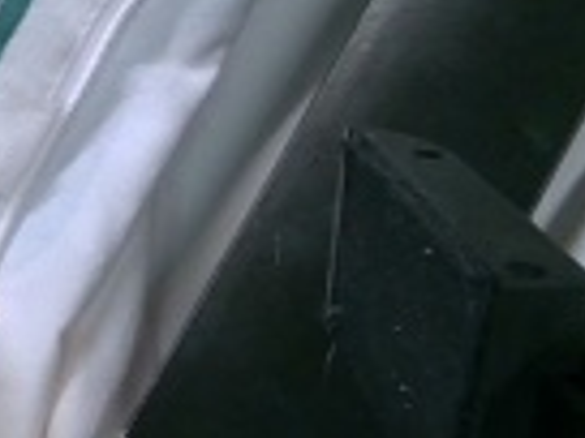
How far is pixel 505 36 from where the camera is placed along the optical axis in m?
0.20

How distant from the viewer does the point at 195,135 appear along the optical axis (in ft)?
0.85

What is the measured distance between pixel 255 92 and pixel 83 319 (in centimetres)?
8.4

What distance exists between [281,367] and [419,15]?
7.7 centimetres

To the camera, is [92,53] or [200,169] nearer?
[92,53]

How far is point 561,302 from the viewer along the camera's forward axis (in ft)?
0.27

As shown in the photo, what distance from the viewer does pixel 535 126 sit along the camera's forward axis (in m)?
0.19

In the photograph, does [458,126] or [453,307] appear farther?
[458,126]

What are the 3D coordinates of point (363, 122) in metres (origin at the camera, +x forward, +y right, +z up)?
(0.196, 0.013, 0.020)

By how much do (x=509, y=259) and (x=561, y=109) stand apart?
11.7cm

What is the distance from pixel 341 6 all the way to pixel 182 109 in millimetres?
63

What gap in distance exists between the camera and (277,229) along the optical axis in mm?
193

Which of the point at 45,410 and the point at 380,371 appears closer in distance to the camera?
the point at 380,371

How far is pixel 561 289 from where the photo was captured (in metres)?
0.08

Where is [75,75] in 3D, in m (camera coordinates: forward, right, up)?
(0.208, -0.049, 0.033)

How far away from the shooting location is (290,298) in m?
0.19

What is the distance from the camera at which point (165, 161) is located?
22.3cm
